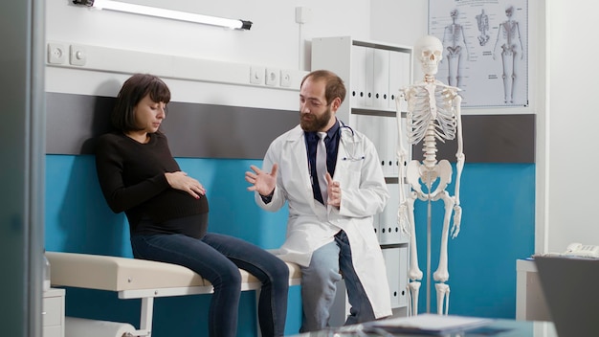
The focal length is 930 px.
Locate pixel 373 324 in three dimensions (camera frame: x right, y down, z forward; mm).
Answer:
(164, 343, 2041)

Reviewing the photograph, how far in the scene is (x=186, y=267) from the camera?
3.97 meters

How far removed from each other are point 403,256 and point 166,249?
188 cm

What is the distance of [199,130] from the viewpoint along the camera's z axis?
15.2ft

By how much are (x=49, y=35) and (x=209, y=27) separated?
949 millimetres

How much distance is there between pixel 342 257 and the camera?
459cm

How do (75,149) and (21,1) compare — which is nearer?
(21,1)

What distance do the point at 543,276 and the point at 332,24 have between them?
12.4ft

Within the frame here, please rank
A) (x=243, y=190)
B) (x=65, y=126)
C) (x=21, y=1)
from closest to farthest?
(x=21, y=1)
(x=65, y=126)
(x=243, y=190)

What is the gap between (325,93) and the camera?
462cm

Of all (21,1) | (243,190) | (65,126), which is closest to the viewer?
(21,1)

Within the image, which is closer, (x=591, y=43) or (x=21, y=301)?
(x=21, y=301)

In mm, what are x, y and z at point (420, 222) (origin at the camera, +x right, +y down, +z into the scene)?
(760, 339, 5809)

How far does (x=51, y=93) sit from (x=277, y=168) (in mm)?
1172

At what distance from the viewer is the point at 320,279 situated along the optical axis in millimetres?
4324

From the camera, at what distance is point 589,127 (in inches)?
211

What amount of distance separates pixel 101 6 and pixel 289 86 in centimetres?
126

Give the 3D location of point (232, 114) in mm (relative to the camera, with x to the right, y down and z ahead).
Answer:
(-350, -281, 4801)

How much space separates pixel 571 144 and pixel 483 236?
761 millimetres

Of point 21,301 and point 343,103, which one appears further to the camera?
point 343,103

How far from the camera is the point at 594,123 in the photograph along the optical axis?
5.35 m

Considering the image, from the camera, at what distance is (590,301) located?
1739 millimetres

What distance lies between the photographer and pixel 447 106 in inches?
203
